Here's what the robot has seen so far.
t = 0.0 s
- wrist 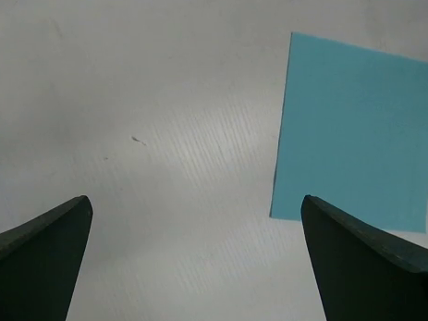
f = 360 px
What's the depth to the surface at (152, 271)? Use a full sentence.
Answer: The z-distance from the camera to the surface at (152, 271) is 0.358 m.
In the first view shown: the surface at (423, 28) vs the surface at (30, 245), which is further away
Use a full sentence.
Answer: Between the surface at (423, 28) and the surface at (30, 245), the one lying at greater depth is the surface at (423, 28).
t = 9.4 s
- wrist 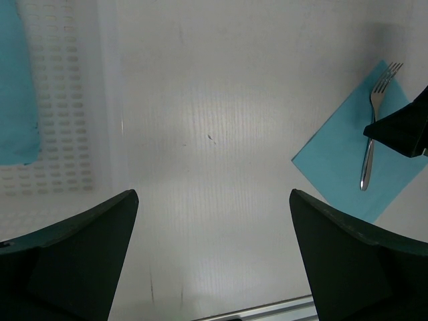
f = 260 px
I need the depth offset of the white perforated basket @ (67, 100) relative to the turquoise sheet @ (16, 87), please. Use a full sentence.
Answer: Seen from the camera, the white perforated basket @ (67, 100) lies further off than the turquoise sheet @ (16, 87) by about 0.040 m.
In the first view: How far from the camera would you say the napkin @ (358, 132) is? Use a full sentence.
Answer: The distance from the camera to the napkin @ (358, 132) is 0.416 m.
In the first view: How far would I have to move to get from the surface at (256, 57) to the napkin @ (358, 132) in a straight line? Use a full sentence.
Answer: The 3D distance between the surface at (256, 57) and the napkin @ (358, 132) comes to 0.145 m.
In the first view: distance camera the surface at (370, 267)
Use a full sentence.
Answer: Relative to the camera, the surface at (370, 267) sits at a depth of 0.093 m.
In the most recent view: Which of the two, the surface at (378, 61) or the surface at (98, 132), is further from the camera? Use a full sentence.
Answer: For the surface at (378, 61) versus the surface at (98, 132), the deeper object is the surface at (378, 61).
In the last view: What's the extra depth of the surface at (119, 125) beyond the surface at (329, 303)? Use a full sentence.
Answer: Measured from the camera, the surface at (119, 125) sits behind the surface at (329, 303) by 0.203 m.
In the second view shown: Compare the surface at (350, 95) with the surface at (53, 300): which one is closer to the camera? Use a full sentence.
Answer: Depth-wise, of the surface at (350, 95) and the surface at (53, 300), the nearer is the surface at (53, 300).
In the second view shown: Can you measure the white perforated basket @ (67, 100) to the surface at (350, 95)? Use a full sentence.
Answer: In the real scene, the white perforated basket @ (67, 100) and the surface at (350, 95) are separated by 0.369 m, point to point.
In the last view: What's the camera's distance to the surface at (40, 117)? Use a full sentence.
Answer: Looking through the camera, the surface at (40, 117) is about 0.277 m away.
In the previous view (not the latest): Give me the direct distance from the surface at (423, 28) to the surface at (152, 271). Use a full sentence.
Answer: The straight-line distance between the surface at (423, 28) and the surface at (152, 271) is 0.414 m.
